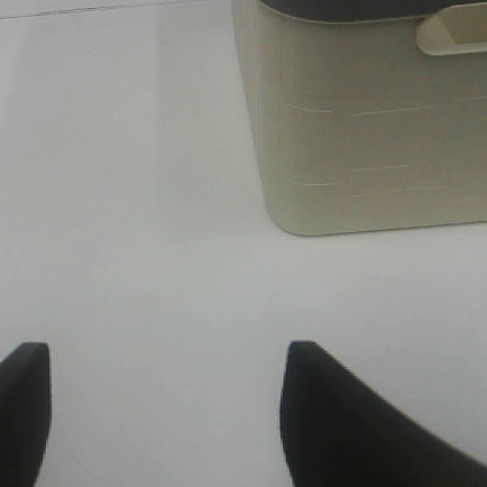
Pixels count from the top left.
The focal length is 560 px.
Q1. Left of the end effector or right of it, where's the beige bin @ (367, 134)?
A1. Right, that's it.

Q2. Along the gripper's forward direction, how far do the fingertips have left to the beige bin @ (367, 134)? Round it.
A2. Approx. 21 centimeters.

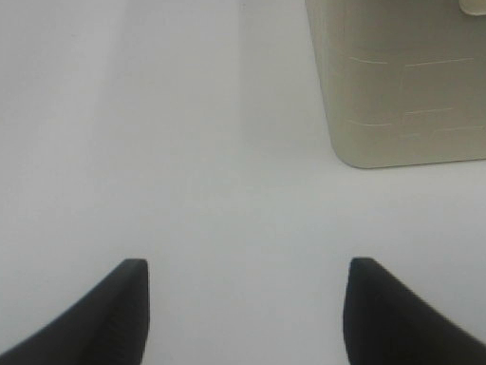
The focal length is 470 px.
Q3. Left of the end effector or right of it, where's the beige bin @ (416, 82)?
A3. Right, that's it.

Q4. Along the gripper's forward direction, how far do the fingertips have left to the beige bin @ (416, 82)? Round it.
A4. Approx. 21 centimeters.

